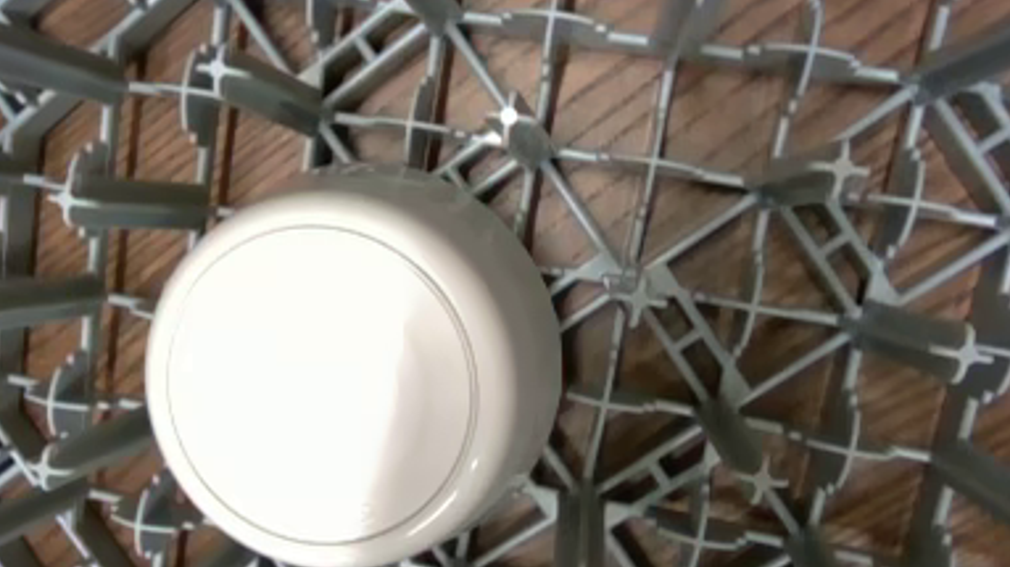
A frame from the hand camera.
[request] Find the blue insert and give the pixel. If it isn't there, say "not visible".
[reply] not visible
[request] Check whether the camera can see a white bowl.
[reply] yes
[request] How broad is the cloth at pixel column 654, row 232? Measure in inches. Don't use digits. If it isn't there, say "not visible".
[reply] not visible
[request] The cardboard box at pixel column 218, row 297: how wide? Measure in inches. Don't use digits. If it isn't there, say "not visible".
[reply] not visible
